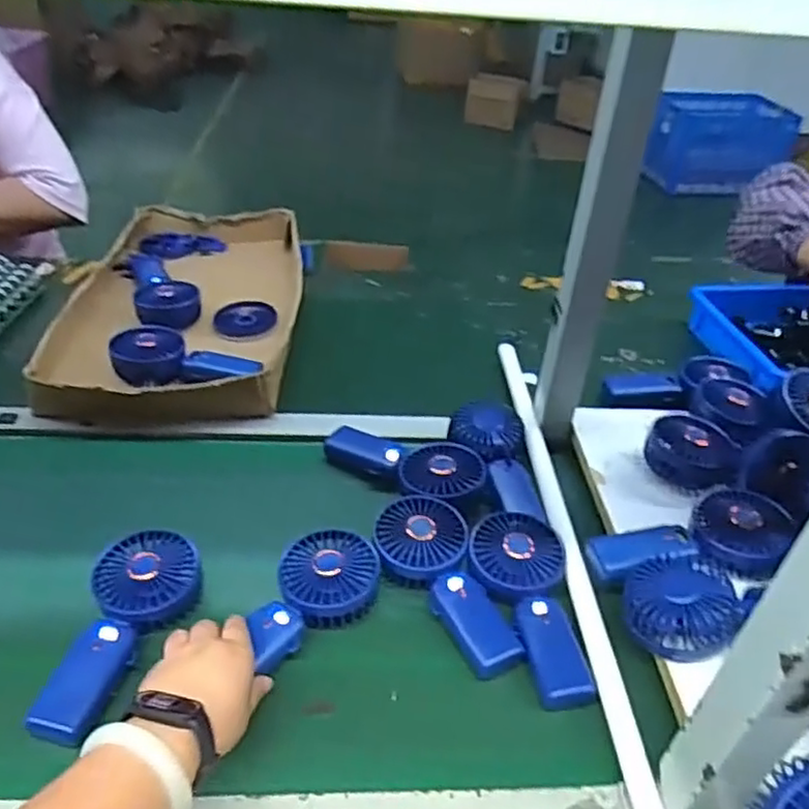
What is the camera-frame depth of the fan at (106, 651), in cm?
55.0
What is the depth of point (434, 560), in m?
0.593
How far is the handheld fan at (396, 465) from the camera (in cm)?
74.0
